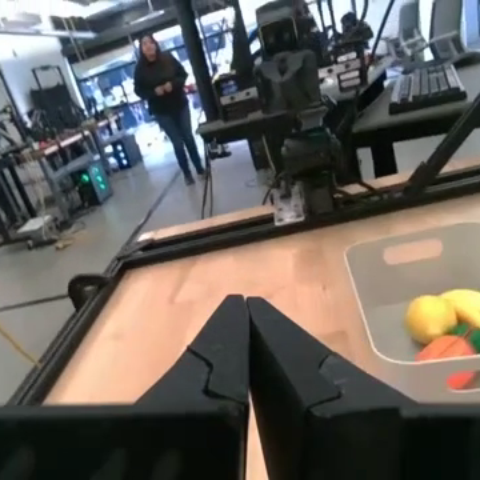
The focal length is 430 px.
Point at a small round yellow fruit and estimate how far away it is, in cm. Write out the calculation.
Pixel: (430, 315)
Opposite edges: (407, 328), (451, 306)
Apparent size = sqrt((451 - 407)^2 + (328 - 306)^2) = 49 px
True size ≈ 4.3 cm
Distance from the camera = focal length * true size / apparent size = 430 * 4.3 / 49 = 37.7 cm
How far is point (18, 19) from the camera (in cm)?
581.7
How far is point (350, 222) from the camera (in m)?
0.711
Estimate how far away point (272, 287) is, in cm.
59.3
